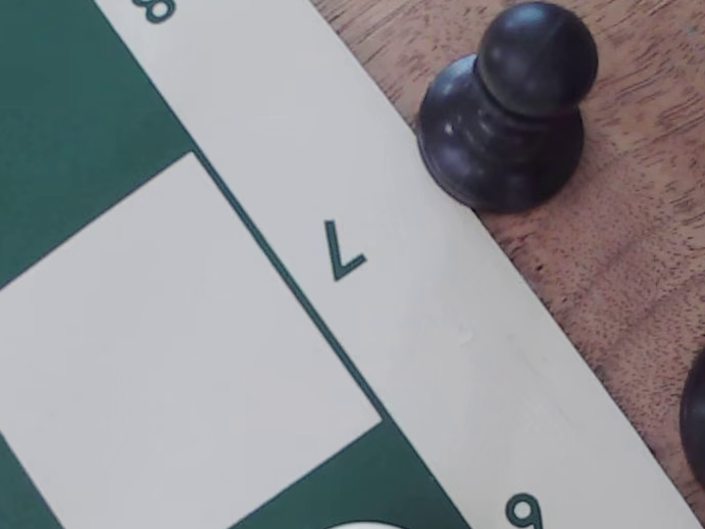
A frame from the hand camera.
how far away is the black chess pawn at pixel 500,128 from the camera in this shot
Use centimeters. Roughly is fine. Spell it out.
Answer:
Thirteen centimetres
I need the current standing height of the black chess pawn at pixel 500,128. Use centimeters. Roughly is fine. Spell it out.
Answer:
Three centimetres
